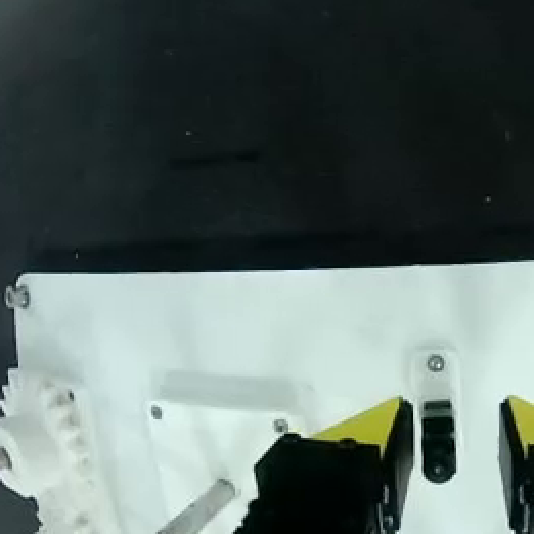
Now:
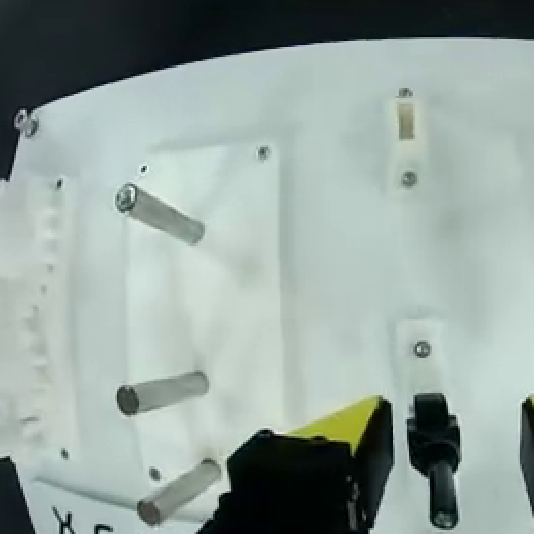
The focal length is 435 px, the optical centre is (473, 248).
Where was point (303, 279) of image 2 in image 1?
hidden
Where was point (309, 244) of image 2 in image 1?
hidden
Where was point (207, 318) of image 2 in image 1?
hidden
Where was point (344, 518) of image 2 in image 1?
on the gripper
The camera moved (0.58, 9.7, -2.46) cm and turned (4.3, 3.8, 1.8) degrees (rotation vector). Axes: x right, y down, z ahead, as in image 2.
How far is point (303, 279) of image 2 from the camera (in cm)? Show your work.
In image 1: hidden, so can't triangulate
Estimated depth: about 13.0 cm
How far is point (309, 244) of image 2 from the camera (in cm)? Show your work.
In image 1: hidden, so can't triangulate
Estimated depth: about 13.3 cm
